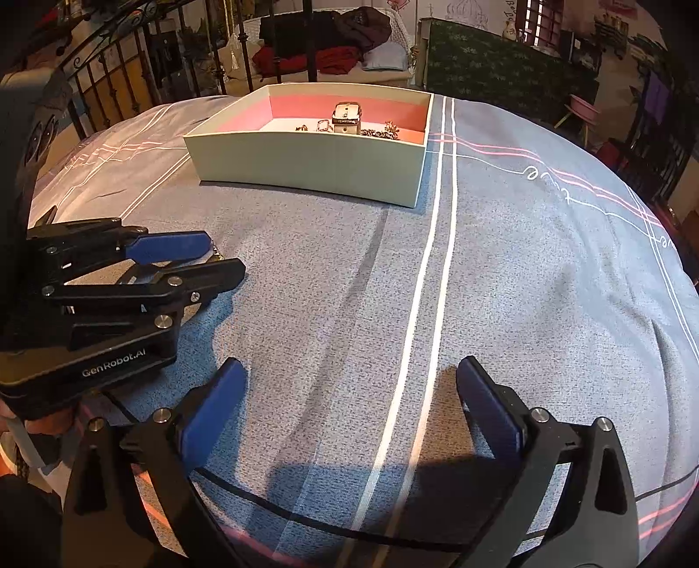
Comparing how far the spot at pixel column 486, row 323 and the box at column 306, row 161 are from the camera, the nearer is the spot at pixel column 486, row 323.
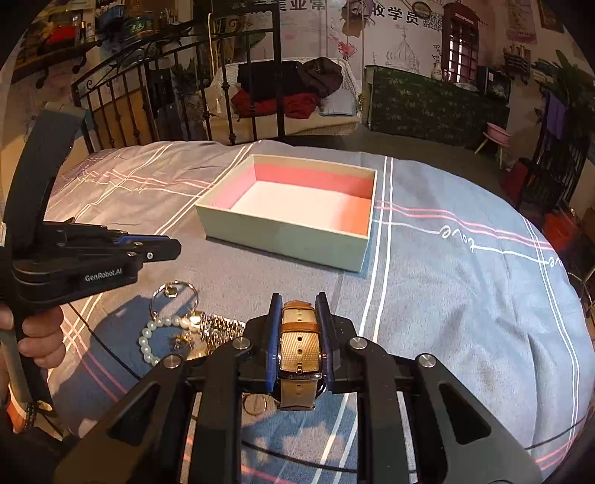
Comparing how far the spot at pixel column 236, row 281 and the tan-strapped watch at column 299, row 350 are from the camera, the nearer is the tan-strapped watch at column 299, row 350.
